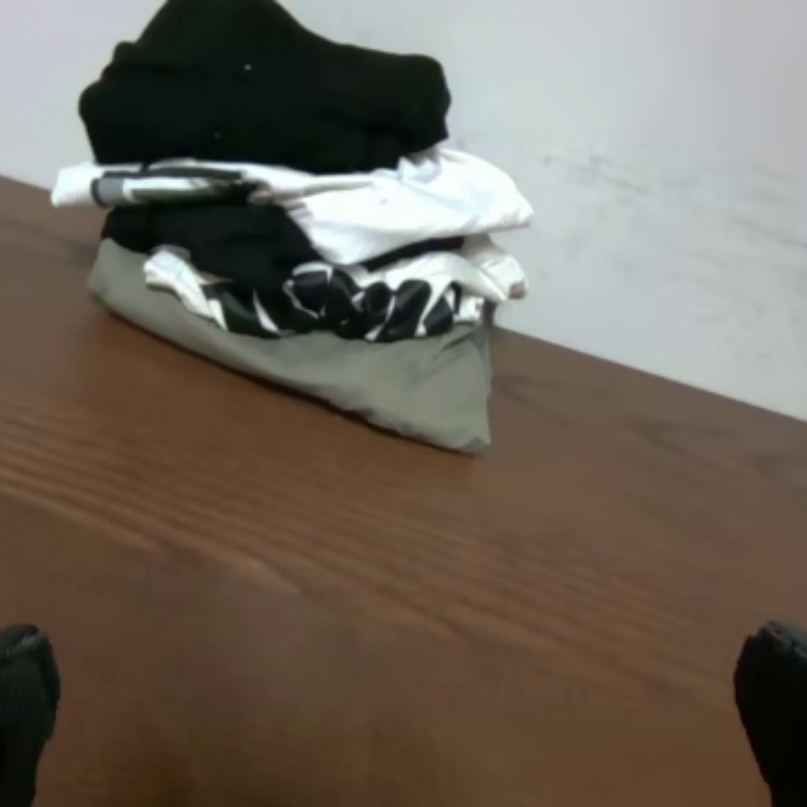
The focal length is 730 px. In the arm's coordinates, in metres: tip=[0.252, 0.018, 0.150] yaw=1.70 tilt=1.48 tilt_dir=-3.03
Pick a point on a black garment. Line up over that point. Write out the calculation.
Black garment: at (267, 97)
Going straight down, the gripper lands: below the image
Gap right in the image ≈ -0.081 m
Gap up in the image ≈ 0.390 m
Image right, in the arm's axes = (cos(yaw), sin(yaw)) = (cos(1.70), sin(1.70)) = (-0.129, 0.992)
Image up, in the arm's axes = (-sin(yaw), cos(yaw)) = (-0.992, -0.129)
Move = gap right · image right + gap up · image up = -0.081 · (-0.129, 0.992) + 0.390 · (-0.992, -0.129) = (-0.376, -0.131) m
Goal = tip + move = (0.252, 0.018) + (-0.376, -0.131) = (-0.124, -0.113) m
Length of the move = √((-0.376)² + (-0.131)²) = 0.398 m
Lined up before moving (within 0.02 m)? 0.398 ≥ 0.02, so no
